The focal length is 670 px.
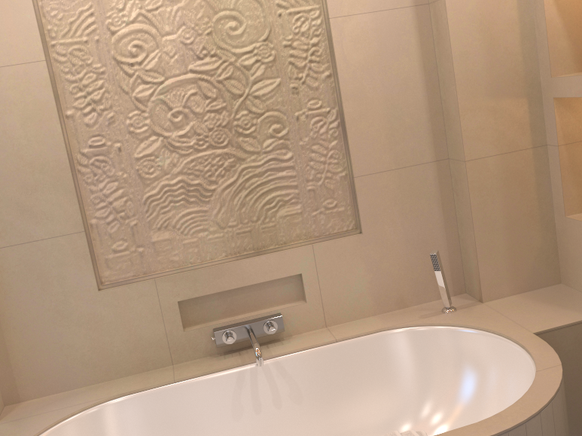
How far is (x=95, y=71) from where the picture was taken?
8.15ft

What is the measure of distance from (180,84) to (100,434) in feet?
4.33

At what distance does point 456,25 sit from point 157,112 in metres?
1.20

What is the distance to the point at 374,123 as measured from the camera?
2700 mm

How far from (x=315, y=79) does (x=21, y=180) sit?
1.17 metres

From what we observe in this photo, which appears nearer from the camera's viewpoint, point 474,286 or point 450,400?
point 450,400

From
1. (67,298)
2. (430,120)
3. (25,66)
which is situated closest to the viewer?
(25,66)

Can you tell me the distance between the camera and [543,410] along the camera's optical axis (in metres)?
1.91

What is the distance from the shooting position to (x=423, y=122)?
274cm

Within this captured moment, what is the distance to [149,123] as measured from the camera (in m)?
2.55

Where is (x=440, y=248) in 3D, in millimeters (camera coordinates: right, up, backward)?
(639, -129, -2848)

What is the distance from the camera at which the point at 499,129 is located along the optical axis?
8.70 ft

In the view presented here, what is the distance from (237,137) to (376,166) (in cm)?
58

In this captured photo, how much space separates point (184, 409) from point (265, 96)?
4.04 ft

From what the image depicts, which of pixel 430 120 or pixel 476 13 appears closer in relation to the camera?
pixel 476 13

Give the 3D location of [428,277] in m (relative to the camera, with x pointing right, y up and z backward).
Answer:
(0.59, -0.26, -2.86)

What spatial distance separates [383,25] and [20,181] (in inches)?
59.4

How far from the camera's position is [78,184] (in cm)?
253

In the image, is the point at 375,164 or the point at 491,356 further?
the point at 375,164

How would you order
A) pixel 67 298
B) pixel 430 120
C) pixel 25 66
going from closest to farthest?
pixel 25 66 < pixel 67 298 < pixel 430 120

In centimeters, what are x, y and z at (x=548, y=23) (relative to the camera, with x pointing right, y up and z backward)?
(100, 75, -254)

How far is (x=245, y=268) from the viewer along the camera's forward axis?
2693 millimetres

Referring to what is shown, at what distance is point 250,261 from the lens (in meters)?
2.69
